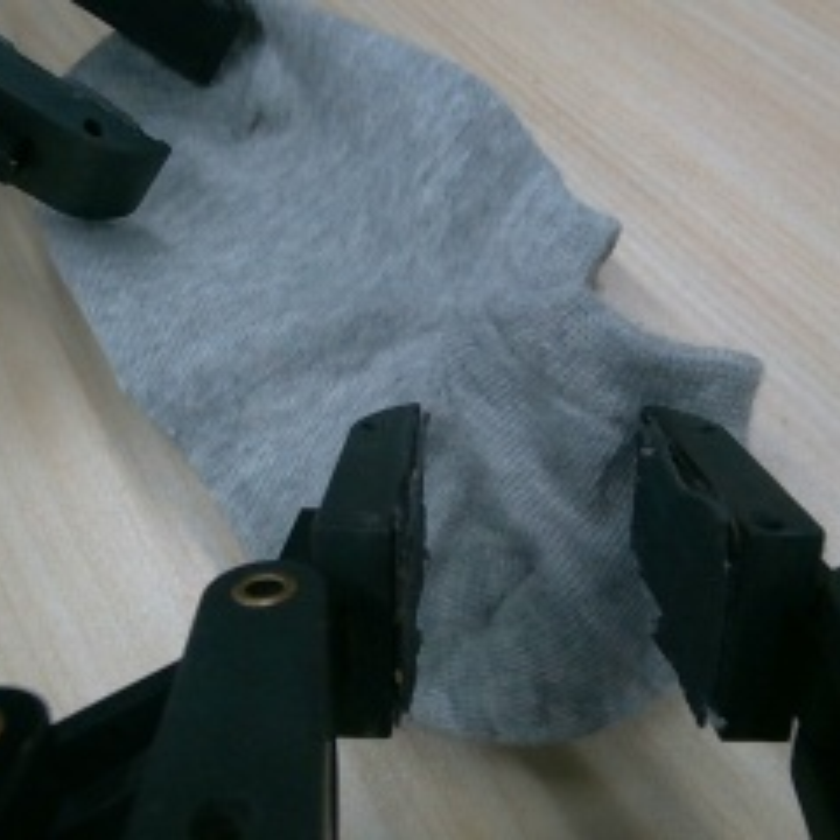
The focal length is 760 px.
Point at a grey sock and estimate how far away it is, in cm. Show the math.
Pixel: (344, 271)
Edge pixels: (231, 513), (565, 189)
Size in pixels = √((565 - 231)² + (513 - 189)²) = 465 px
True size ≈ 7.1 cm
Depth = focal length · true size / size in pixels = 760 · 7.1 / 465 = 11.6 cm
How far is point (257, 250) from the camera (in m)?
0.133
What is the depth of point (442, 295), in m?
0.118
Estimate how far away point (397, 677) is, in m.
0.071
